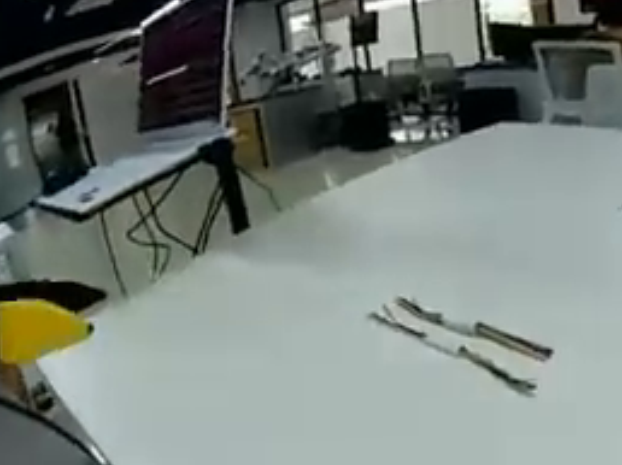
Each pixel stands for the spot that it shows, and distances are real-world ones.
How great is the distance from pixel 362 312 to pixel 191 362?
166 millimetres

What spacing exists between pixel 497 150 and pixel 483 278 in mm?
585

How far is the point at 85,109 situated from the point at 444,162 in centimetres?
563.0

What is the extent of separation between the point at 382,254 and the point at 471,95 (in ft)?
14.06

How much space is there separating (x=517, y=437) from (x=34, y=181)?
20.049 feet

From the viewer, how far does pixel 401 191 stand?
810mm

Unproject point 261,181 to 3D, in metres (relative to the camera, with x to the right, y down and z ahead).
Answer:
(-0.457, -0.464, 4.632)

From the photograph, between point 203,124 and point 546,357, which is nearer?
point 546,357

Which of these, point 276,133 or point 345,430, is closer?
point 345,430

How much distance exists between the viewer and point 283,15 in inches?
253.87

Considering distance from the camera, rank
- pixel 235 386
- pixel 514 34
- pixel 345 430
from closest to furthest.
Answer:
1. pixel 345 430
2. pixel 235 386
3. pixel 514 34

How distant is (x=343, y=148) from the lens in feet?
17.57

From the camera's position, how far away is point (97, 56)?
556.5cm

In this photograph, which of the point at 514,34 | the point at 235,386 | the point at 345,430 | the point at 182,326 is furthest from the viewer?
the point at 514,34

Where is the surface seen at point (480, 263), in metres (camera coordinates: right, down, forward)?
(0.173, 0.030, 0.501)

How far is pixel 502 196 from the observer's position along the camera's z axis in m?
0.69

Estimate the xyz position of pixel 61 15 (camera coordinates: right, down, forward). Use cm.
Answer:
(-300.0, -257.1, 502.9)

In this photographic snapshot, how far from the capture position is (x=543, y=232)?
54.2cm

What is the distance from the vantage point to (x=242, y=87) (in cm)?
580.4

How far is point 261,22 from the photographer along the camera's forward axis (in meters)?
6.37

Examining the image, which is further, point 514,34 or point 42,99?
point 42,99

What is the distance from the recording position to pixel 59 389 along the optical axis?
0.48 metres

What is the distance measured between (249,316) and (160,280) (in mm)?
235
